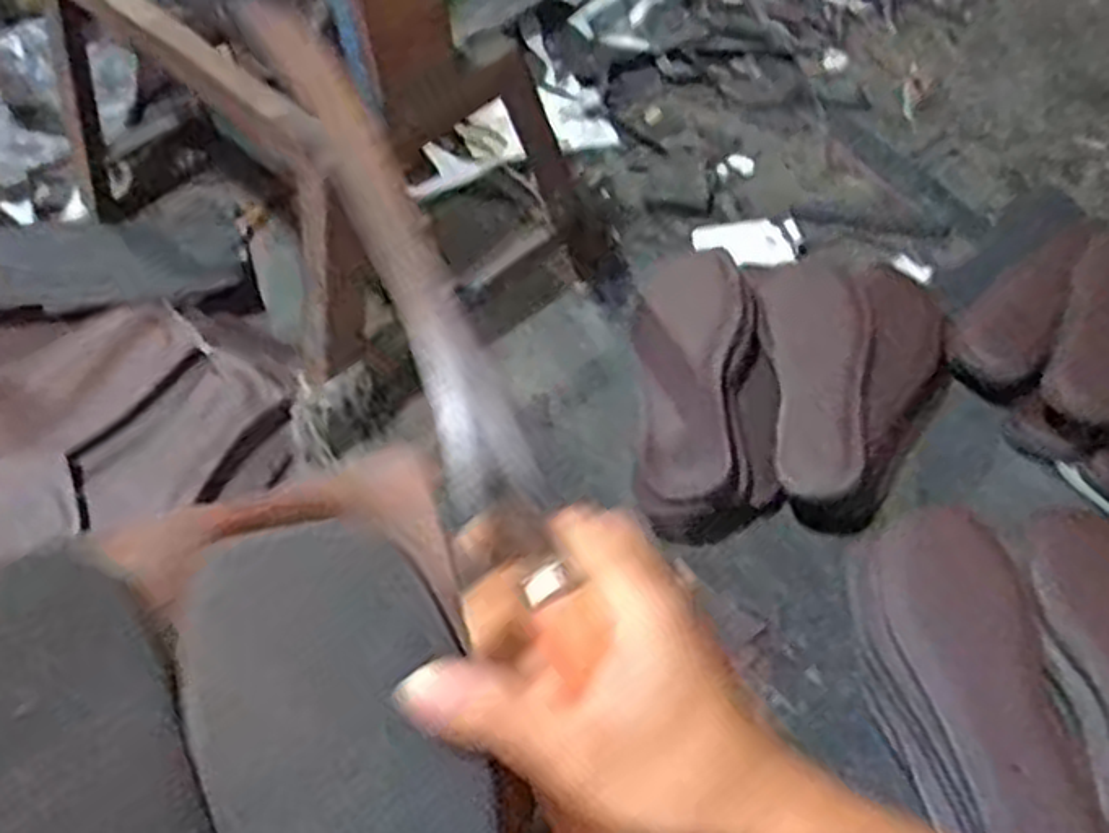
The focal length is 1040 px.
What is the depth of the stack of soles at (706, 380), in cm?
86.1
